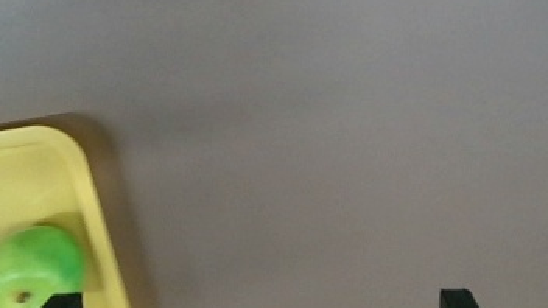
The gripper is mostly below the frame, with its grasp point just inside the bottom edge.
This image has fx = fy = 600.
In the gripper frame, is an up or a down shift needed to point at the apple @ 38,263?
down
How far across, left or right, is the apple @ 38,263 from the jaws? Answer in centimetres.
19.7 centimetres left
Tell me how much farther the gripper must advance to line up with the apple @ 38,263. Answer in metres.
0.302 metres
